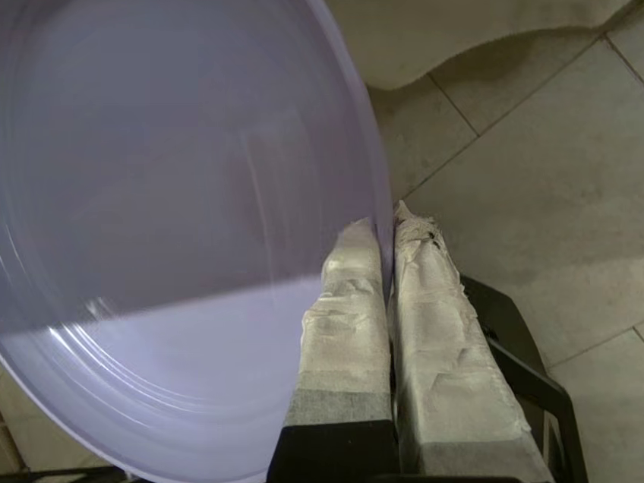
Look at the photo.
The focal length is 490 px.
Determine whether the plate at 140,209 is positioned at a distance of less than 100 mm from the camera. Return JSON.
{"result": false}
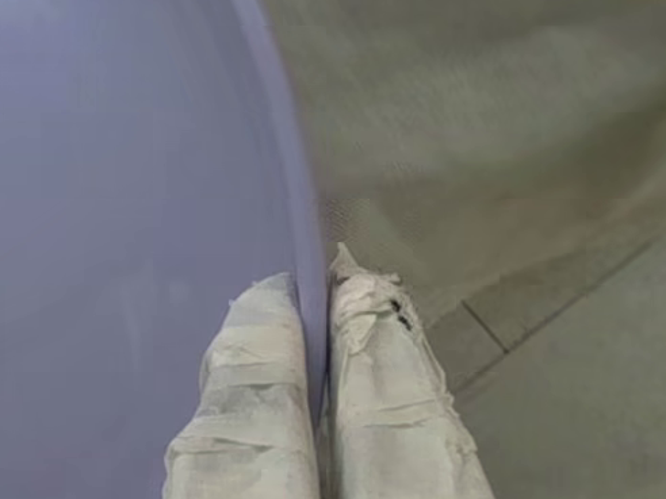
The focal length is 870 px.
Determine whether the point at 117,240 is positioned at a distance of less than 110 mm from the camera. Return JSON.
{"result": false}
